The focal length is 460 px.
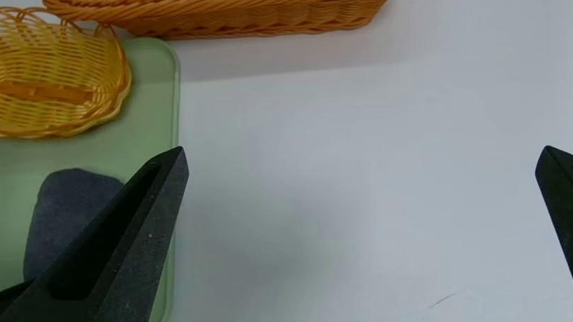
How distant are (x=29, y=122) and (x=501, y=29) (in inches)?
16.45

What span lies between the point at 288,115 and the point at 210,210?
104mm

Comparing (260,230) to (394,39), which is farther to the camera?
(394,39)

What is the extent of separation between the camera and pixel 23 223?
37.9cm

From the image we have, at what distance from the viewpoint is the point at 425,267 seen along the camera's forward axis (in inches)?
13.12

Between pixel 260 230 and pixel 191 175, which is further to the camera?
pixel 191 175

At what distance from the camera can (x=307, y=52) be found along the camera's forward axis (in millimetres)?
419

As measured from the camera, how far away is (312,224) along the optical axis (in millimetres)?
356

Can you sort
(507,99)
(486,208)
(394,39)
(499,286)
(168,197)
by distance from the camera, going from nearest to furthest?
(168,197), (499,286), (486,208), (507,99), (394,39)

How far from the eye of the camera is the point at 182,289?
34.7 cm

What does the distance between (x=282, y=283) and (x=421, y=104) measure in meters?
0.190

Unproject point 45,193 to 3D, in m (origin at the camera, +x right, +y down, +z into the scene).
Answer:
(-0.174, 0.024, 0.342)

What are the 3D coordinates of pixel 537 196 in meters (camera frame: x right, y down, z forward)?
(0.199, 0.028, 0.346)

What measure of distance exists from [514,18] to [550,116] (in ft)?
0.344

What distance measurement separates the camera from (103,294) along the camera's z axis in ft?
0.246

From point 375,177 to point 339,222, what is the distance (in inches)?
1.88

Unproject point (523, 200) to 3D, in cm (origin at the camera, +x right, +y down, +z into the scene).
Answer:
(18.8, 3.1, 34.6)

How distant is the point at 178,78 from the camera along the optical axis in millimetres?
412

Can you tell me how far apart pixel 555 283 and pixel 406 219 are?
11.8cm

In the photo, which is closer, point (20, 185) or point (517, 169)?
point (517, 169)

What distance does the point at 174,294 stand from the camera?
0.346 m

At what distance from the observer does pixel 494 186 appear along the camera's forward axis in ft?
1.156

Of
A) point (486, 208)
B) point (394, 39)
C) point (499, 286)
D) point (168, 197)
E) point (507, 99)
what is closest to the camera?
point (168, 197)
